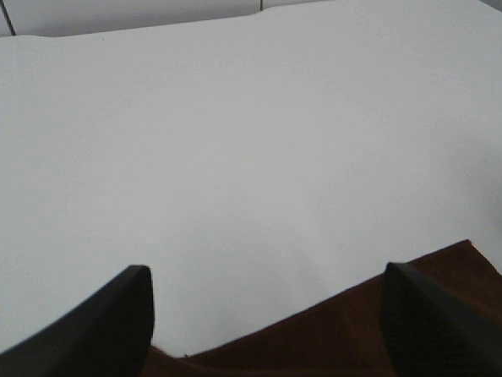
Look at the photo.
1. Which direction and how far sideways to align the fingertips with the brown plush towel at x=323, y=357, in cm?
right 4 cm
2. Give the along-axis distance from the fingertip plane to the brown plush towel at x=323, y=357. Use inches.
5 in
